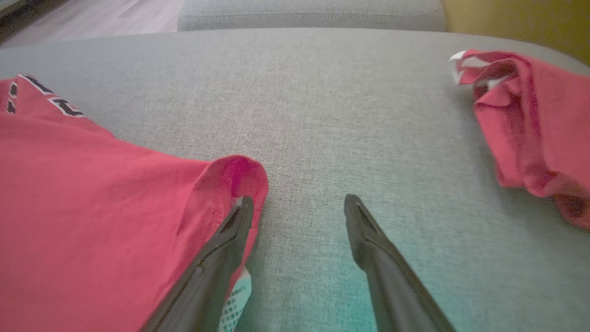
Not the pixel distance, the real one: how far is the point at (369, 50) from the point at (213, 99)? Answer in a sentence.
That's roughly 17.2 centimeters.
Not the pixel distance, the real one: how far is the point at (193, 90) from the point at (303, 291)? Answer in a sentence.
That's roughly 19.8 centimeters.
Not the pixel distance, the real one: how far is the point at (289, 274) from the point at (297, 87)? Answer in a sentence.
That's roughly 15.8 centimeters.
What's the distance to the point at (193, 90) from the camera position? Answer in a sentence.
It's roughly 21.1 centimeters from the lens.
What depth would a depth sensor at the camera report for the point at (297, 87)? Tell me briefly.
Looks like 20.4 centimeters.
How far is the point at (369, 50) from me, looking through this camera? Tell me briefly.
Close to 24.2 centimeters.
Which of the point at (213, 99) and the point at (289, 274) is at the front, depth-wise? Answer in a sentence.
It looks like the point at (289, 274) is nearer.
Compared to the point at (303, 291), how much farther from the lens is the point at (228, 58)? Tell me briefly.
About 12.5 centimeters.
